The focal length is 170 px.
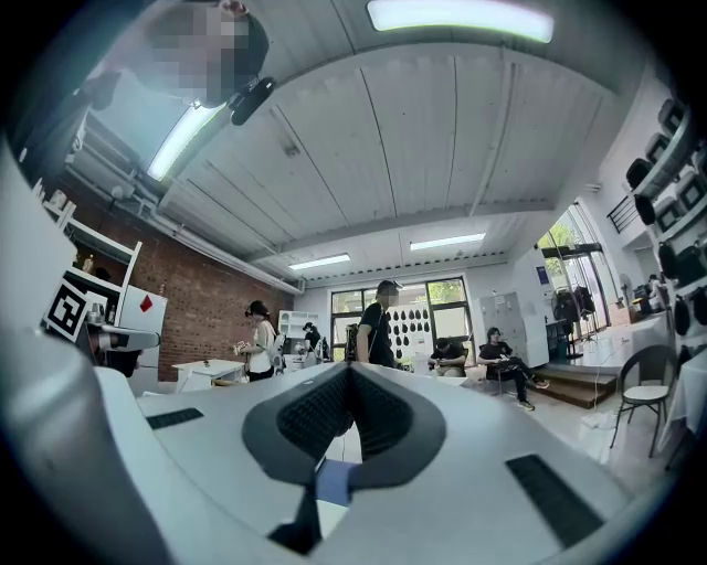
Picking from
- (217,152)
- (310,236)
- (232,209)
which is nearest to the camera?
(217,152)

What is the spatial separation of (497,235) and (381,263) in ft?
8.85

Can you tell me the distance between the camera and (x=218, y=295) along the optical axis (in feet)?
9.26

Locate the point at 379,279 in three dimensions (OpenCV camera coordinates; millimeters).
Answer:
(833, -3, 4451)

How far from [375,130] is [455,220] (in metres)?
1.69

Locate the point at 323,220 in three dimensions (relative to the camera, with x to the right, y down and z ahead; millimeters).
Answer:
(-406, -955, 2560)

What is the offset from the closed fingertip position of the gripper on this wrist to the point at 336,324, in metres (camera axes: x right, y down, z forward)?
(-0.353, 1.282, 4.708)

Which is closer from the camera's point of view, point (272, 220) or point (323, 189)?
point (323, 189)

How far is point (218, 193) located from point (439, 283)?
16.336 ft

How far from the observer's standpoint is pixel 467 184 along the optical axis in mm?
1764

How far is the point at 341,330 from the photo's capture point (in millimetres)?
4714

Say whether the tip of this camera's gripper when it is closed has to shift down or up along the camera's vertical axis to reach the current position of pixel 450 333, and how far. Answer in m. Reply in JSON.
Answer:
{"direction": "down", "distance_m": 1.291}

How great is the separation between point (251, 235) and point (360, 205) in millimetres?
2106

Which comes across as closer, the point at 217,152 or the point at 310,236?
the point at 217,152

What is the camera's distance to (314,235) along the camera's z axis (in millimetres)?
2914

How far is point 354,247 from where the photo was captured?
3.40 m

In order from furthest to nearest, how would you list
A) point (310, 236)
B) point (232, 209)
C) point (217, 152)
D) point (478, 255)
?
point (478, 255) → point (310, 236) → point (232, 209) → point (217, 152)

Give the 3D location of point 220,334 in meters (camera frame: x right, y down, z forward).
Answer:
(-2.507, 1.081, 2.711)

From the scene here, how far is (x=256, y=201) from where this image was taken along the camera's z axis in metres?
2.10

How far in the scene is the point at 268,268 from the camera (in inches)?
169.64

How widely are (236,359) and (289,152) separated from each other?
3.79 meters

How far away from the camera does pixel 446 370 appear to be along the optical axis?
8.275 ft

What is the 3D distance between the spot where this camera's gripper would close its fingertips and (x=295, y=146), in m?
2.02

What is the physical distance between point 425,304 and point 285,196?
12.927 feet

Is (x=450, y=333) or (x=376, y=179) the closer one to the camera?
(x=376, y=179)

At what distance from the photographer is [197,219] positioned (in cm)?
224.0

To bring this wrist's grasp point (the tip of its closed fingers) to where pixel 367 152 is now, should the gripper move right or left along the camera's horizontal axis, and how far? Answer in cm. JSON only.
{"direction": "right", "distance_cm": 20.7}
